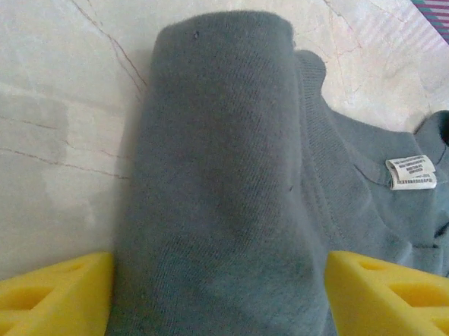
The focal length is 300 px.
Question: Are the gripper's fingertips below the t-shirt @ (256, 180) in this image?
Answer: yes

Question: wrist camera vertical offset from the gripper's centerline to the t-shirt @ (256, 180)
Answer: up by 3.4 centimeters

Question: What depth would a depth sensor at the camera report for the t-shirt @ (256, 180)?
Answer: about 7.5 centimeters

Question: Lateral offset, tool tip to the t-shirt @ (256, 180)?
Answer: right by 0.9 centimeters

